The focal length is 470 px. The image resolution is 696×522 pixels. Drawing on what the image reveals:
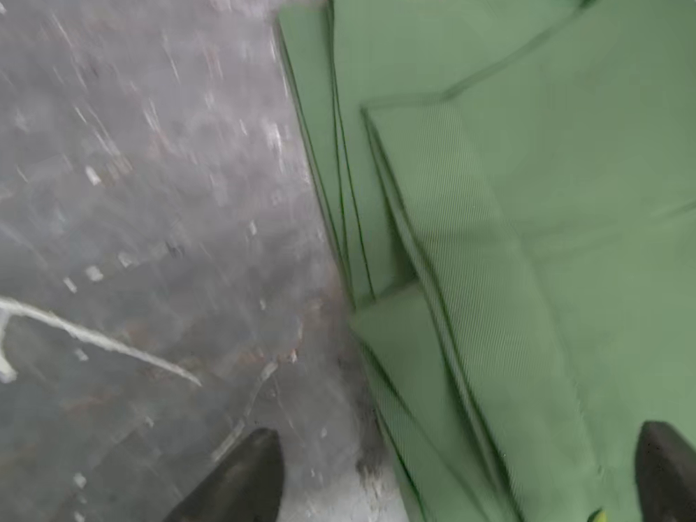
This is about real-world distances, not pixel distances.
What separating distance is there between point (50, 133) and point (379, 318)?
0.449 ft

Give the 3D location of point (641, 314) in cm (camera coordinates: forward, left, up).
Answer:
(17.9, -12.3, -2.2)

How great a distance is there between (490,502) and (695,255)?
5.31 inches

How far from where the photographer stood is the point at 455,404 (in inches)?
6.45

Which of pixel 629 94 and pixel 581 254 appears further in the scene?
pixel 629 94

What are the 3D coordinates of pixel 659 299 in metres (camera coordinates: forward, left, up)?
(0.181, -0.133, -0.017)

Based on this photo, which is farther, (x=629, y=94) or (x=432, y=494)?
(x=629, y=94)

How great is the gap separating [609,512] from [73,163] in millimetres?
223

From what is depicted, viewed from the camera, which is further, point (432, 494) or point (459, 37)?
point (459, 37)

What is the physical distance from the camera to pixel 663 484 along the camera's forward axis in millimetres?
79

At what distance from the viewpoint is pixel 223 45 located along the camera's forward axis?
21.0 centimetres

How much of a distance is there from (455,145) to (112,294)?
13.8 cm

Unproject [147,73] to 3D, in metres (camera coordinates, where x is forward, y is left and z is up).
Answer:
(0.206, 0.078, 0.072)

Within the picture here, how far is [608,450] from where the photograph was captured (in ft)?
0.539

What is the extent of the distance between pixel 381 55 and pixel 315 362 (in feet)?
0.420

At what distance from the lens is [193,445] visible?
0.179 m

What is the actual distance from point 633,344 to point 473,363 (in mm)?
73

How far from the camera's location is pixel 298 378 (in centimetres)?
18.3

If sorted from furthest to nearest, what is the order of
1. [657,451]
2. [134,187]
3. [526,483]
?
[134,187], [526,483], [657,451]

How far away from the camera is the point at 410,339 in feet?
0.560

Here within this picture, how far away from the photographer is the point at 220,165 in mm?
199

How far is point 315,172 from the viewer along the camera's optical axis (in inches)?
7.83

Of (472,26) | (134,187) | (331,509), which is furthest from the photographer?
(472,26)
